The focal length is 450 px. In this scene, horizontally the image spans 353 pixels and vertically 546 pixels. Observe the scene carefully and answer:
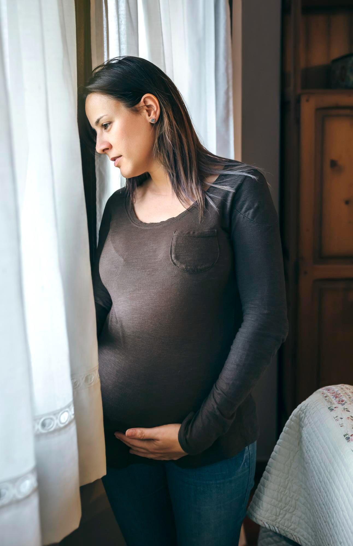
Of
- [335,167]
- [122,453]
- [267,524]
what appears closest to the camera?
[122,453]

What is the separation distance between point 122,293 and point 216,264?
0.20 meters

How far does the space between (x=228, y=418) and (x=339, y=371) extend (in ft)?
4.51

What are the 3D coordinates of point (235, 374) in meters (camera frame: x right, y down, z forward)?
(0.11, 0.19, 0.85)

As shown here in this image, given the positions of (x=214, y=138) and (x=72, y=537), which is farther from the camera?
(x=214, y=138)

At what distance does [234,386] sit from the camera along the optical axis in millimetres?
852

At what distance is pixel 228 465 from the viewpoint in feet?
3.06

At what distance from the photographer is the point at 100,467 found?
771 millimetres

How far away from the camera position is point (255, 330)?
860mm

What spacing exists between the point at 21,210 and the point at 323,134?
1638 mm

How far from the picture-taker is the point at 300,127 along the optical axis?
6.40 ft

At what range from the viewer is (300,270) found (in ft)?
6.62

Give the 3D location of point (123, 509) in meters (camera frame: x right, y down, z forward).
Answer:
(-0.12, 0.52, 1.00)

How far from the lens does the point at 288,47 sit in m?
2.07

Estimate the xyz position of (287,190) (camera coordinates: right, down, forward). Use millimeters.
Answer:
(518, -384, 2123)

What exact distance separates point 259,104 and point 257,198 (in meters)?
1.42

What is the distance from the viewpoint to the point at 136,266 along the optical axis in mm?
918

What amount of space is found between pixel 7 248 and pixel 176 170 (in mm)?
528

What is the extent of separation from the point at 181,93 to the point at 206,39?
0.30 meters

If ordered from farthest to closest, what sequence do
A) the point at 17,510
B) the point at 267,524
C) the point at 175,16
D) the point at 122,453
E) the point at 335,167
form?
1. the point at 335,167
2. the point at 175,16
3. the point at 267,524
4. the point at 122,453
5. the point at 17,510

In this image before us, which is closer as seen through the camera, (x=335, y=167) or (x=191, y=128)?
(x=191, y=128)

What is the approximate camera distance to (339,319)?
2051 mm
